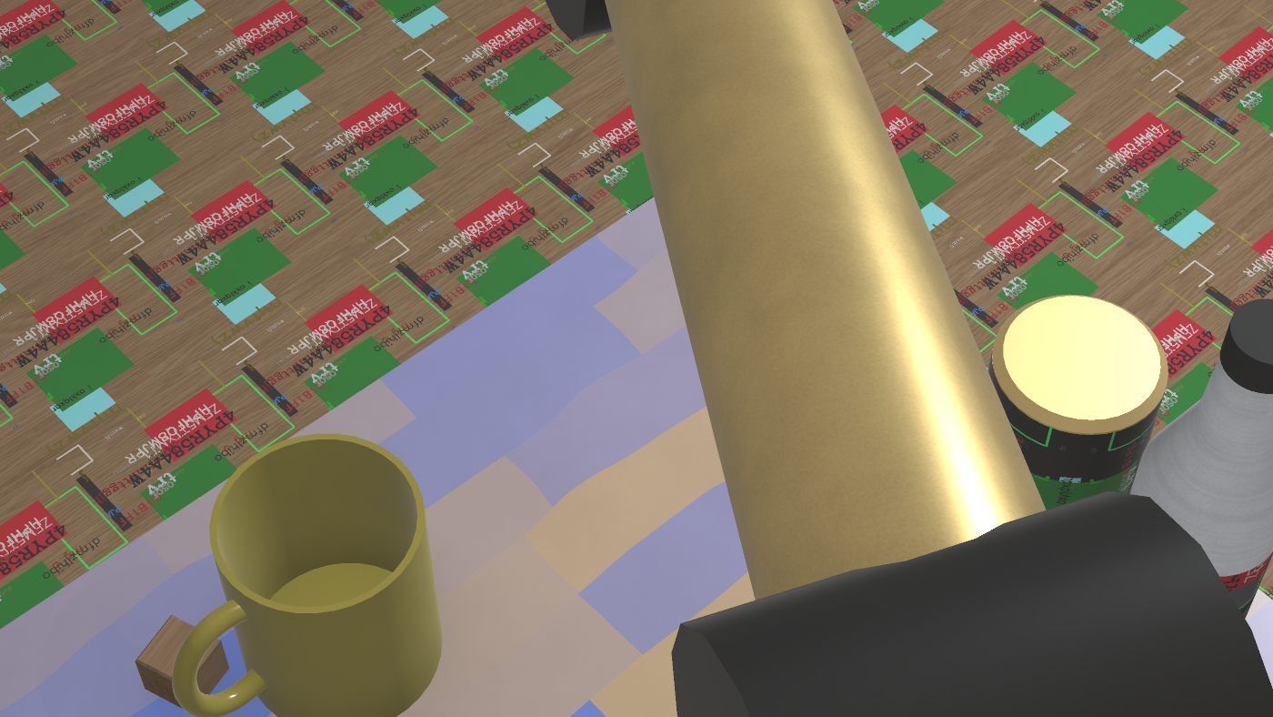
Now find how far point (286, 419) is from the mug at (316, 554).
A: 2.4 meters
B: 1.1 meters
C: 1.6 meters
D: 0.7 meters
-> B: 1.1 meters
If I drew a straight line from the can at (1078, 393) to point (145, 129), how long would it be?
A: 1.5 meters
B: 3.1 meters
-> A: 1.5 meters
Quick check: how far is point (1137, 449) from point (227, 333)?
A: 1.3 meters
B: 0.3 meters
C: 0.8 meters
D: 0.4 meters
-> A: 1.3 meters
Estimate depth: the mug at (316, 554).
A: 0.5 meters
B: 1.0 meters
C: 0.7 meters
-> B: 1.0 meters
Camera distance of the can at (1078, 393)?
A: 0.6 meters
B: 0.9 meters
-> B: 0.9 meters
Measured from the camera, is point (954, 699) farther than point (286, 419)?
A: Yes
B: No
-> B: No
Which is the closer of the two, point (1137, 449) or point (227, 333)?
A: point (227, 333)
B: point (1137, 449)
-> B: point (1137, 449)
